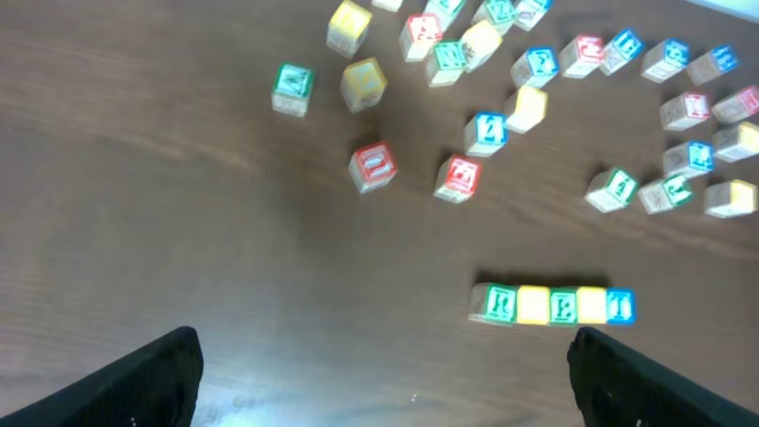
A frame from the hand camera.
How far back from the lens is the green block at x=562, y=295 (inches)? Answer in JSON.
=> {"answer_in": 13.8}
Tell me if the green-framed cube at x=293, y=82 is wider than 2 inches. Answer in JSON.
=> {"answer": false}
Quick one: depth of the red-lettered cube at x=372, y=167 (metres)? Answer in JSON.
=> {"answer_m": 0.336}
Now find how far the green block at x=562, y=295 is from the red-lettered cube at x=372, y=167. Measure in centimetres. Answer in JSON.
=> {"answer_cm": 20.8}
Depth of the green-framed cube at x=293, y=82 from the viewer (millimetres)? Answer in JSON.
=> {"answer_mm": 335}
